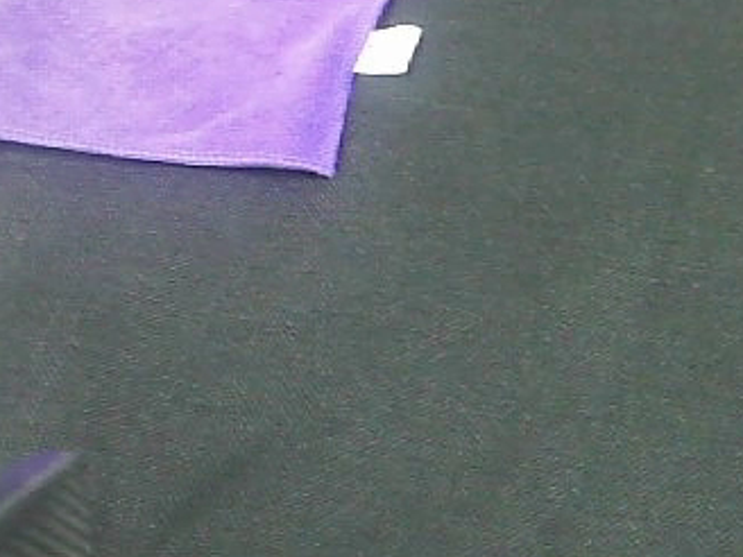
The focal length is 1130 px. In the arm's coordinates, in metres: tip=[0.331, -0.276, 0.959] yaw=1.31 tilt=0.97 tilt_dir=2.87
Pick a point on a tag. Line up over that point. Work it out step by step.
Tag: pixel (388, 48)
Where the gripper would land: below the image
Gap right in the image ≈ -0.040 m
Gap up in the image ≈ 0.271 m
Image right, in the arm's axes = (cos(yaw), sin(yaw)) = (cos(1.31), sin(1.31)) = (0.258, 0.966)
Image up, in the arm's axes = (-sin(yaw), cos(yaw)) = (-0.966, 0.258)
Move = gap right × image right + gap up × image up = -0.040 × (0.258, 0.966) + 0.271 × (-0.966, 0.258) = (-0.272, 0.031) m
Target = tip + move = (0.331, -0.276) + (-0.272, 0.031) = (0.059, -0.245) m
Distance to move = √((-0.272)² + 0.031²) = 0.274 m
Already lined up (within 0.02 m)? 0.274 ≥ 0.02, so no
